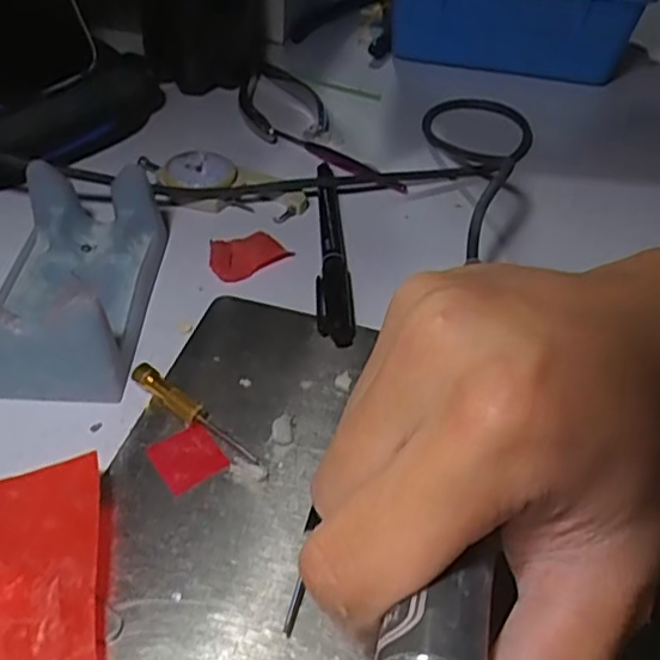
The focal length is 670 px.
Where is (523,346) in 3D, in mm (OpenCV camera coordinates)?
(39, 3, 135)

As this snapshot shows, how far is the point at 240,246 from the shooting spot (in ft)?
1.069

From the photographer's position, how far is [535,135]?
0.450m

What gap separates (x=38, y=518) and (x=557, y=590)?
6.06 inches

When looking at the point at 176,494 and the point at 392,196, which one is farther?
the point at 392,196

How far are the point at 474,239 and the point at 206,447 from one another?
14.0 centimetres

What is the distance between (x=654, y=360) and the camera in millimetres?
152

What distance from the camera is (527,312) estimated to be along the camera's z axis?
0.480ft

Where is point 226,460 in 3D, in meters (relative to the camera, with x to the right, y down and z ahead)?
(-0.037, 0.046, 0.235)

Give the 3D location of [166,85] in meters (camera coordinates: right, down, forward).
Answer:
(-0.110, -0.164, 0.452)

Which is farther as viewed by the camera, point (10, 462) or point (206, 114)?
point (206, 114)

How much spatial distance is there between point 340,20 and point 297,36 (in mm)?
42

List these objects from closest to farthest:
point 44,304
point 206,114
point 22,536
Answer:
1. point 22,536
2. point 44,304
3. point 206,114

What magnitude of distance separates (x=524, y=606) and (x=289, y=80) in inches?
16.19

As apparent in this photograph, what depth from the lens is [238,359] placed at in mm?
271

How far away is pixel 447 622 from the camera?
0.121m

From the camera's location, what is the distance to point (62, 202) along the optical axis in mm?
303

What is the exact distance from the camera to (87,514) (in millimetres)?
203

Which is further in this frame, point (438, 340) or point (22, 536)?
point (22, 536)

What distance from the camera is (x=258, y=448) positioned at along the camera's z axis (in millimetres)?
239

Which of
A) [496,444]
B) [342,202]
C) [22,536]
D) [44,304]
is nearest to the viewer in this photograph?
[496,444]

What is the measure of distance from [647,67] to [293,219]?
1.283 ft

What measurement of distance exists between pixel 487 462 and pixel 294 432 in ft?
0.422
